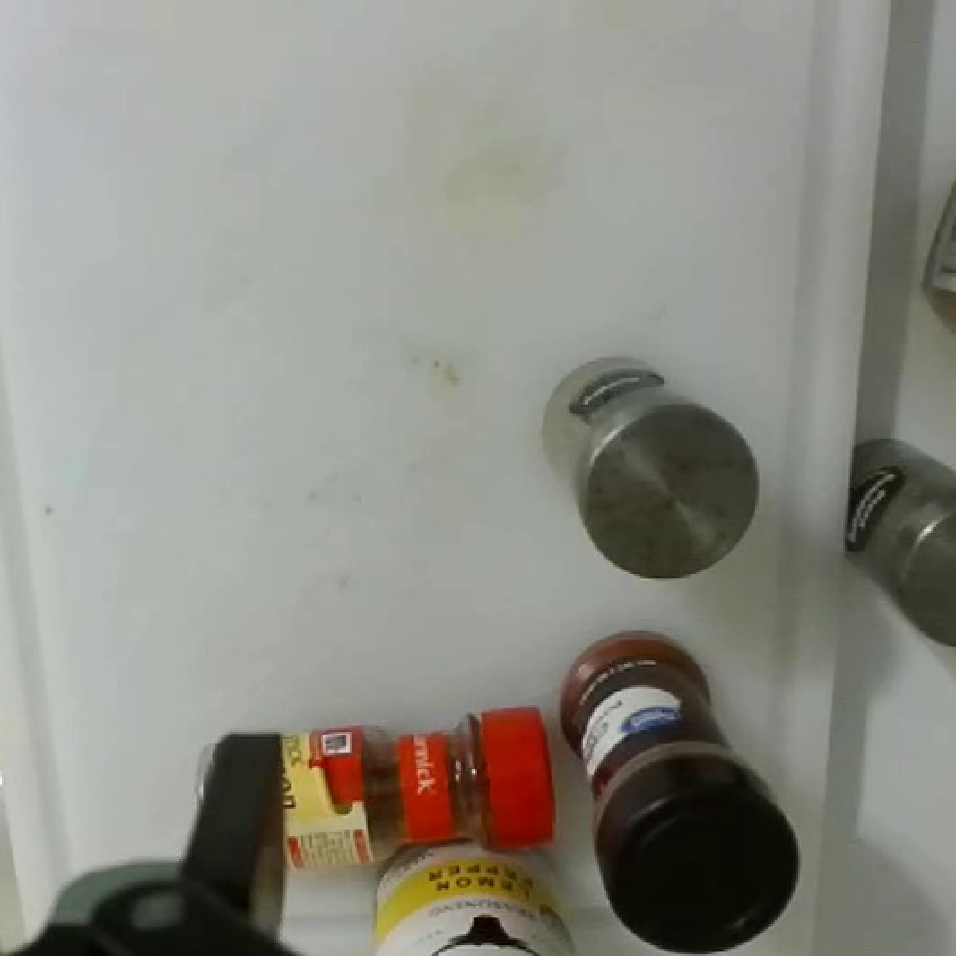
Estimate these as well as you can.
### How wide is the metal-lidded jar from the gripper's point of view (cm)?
4.2

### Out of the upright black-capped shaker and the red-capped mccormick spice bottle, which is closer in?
upright black-capped shaker

